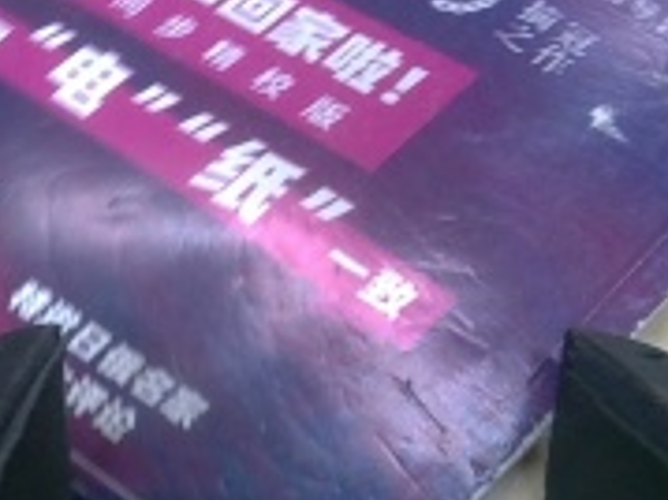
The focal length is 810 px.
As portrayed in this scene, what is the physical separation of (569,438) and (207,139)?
0.060 m

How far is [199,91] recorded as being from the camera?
0.129m

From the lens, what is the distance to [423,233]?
121 millimetres

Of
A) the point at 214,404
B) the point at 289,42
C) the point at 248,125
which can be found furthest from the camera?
the point at 289,42

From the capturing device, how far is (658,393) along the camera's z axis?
7.8cm

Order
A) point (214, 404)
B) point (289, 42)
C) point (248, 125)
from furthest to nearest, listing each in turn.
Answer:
point (289, 42) → point (248, 125) → point (214, 404)

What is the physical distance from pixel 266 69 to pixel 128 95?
0.022 metres

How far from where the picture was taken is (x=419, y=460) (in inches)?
4.20

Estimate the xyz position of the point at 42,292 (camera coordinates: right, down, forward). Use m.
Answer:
(-0.036, 0.005, 0.097)

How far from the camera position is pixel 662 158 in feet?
0.424

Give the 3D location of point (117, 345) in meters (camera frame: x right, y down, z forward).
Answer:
(-0.026, 0.011, 0.094)

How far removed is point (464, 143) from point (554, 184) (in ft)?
0.047

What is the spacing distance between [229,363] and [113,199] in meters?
0.028

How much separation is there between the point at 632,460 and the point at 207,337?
47 millimetres

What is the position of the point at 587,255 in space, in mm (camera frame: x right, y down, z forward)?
(35, 1, 120)

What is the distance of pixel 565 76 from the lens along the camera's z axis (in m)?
0.134

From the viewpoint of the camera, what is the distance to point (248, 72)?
0.132 m

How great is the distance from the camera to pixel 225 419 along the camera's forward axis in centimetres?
9.1

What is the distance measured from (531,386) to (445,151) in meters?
0.038

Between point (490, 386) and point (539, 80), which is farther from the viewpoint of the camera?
point (539, 80)

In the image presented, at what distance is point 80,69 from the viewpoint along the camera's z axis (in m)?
0.128

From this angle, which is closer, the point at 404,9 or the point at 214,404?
the point at 214,404
